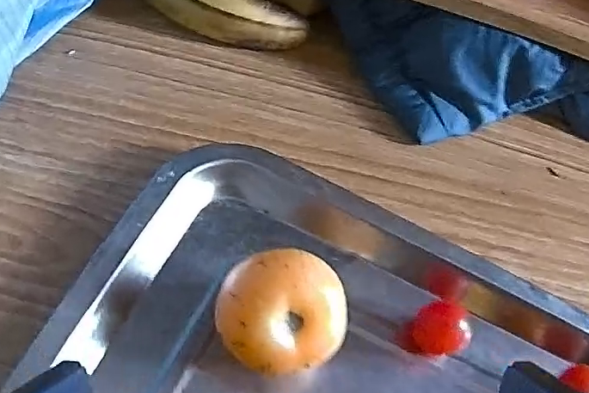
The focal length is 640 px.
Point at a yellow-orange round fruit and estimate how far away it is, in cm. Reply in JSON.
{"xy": [280, 321], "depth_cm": 19.1}
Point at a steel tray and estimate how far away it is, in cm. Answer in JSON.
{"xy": [152, 218], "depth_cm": 22.3}
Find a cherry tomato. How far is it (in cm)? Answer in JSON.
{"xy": [438, 328], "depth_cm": 21.9}
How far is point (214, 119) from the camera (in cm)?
27.1
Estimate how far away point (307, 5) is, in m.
0.304
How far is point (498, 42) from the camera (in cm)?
28.2
